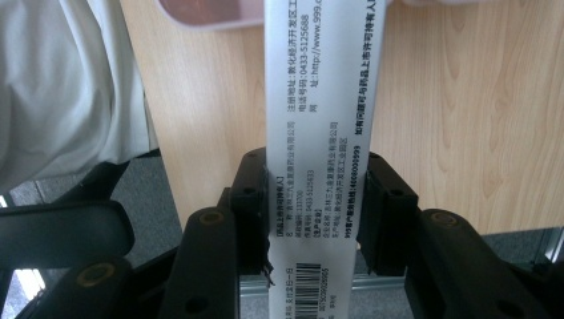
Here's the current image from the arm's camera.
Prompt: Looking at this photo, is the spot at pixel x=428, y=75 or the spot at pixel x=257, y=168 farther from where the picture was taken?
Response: the spot at pixel x=428, y=75

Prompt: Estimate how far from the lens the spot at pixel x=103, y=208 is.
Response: ~35.8 cm

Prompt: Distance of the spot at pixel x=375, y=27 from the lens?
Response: ~7.1 cm

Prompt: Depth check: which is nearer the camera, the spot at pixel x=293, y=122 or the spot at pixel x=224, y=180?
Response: the spot at pixel x=293, y=122

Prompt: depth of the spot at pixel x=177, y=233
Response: ~108.9 cm

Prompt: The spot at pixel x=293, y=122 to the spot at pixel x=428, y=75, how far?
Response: ~30.6 cm

